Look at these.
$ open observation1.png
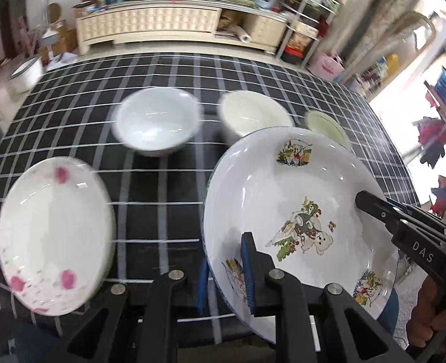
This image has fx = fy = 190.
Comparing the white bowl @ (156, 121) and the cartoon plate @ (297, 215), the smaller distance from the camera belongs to the cartoon plate.
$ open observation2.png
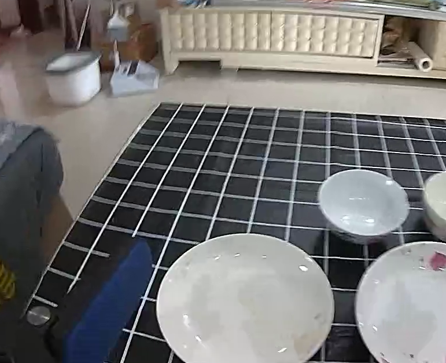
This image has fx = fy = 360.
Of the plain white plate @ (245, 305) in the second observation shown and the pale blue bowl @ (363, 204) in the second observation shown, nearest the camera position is the plain white plate.
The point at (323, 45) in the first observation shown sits 127.7 cm from the camera.
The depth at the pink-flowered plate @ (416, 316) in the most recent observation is 32.6 cm.
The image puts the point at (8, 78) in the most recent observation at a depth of 214.9 cm.
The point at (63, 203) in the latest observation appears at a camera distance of 80.8 cm.
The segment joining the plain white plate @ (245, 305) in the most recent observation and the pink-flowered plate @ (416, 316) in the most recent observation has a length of 18.5 cm.
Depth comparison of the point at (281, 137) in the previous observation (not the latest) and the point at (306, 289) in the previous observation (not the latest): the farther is the point at (281, 137) in the previous observation (not the latest).
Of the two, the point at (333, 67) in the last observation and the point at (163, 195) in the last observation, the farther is the point at (333, 67) in the last observation.
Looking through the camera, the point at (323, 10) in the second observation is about 149.7 cm away.
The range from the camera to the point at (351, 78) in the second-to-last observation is 149.3 cm.
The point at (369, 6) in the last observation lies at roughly 143.5 cm from the camera.
